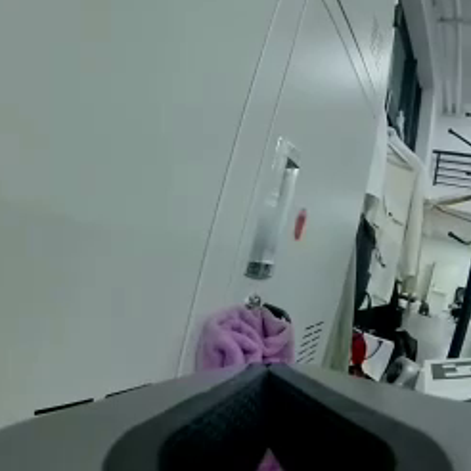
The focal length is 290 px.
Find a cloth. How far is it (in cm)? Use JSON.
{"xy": [236, 336], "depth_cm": 17.3}
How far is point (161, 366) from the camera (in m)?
0.152
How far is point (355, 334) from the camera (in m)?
1.423
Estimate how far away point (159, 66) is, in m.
0.118
